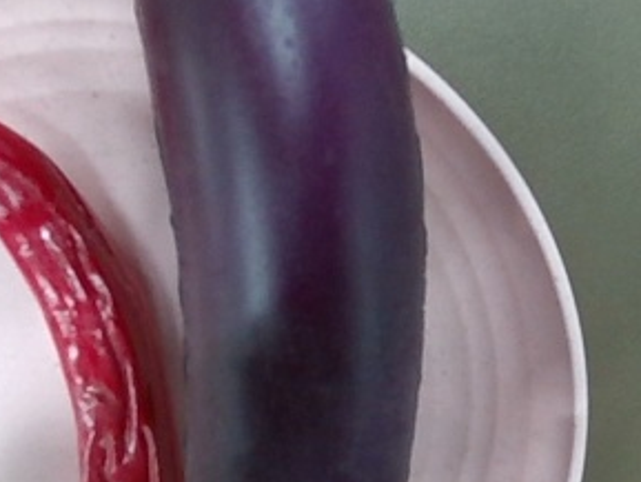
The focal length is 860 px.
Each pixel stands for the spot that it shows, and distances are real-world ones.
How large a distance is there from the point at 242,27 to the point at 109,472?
0.314 feet

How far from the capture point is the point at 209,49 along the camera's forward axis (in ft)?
0.380

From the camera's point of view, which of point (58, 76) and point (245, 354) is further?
point (58, 76)

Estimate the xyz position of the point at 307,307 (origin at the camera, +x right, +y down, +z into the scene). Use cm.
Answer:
(-0.2, 0.9, 11.9)

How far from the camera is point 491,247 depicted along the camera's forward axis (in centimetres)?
17.7

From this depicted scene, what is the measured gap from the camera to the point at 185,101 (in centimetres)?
12.1

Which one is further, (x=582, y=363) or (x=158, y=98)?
(x=582, y=363)

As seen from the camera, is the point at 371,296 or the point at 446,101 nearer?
the point at 371,296

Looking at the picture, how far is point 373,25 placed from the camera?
4.63 inches

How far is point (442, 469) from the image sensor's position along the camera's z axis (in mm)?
194

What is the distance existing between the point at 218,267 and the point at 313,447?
0.029 m

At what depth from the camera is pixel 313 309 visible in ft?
0.390

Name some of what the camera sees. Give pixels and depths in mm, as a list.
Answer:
- purple eggplant (285, 300): 119 mm
- red chili pepper (72, 320): 166 mm

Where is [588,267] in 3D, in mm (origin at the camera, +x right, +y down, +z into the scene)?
(62, 6, 198)

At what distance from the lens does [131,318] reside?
0.173 meters

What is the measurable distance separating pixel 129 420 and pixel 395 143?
83mm

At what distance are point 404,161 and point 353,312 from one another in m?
0.022

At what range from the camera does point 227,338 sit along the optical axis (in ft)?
0.404
